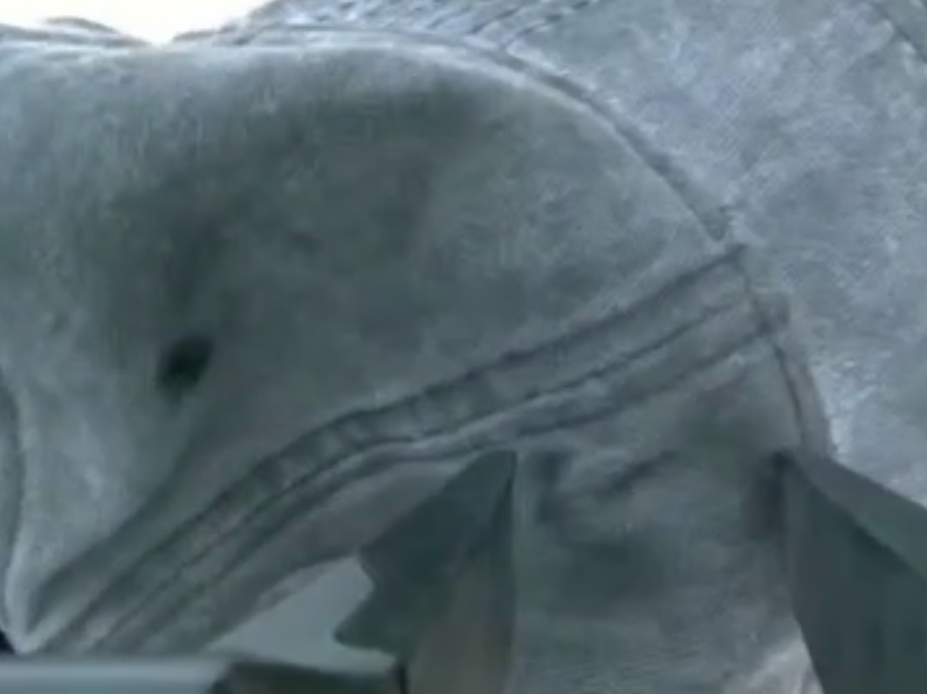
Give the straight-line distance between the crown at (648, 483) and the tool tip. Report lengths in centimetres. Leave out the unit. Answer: 0.3
